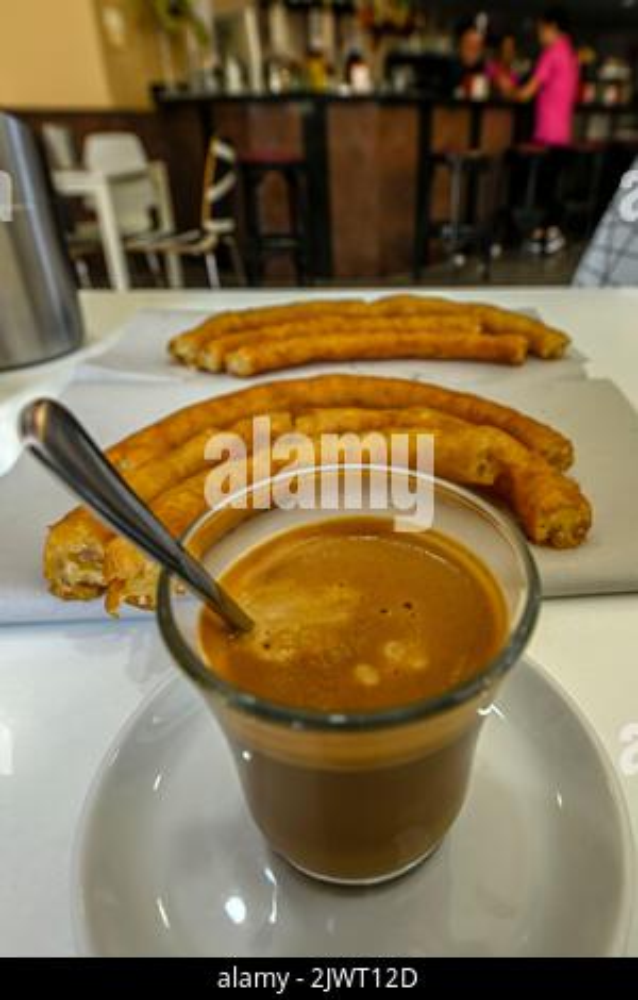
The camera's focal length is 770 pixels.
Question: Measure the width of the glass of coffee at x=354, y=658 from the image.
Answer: 3.0 inches

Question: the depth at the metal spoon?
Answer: 6.3 inches

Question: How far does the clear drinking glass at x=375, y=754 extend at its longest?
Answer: 3.5 inches

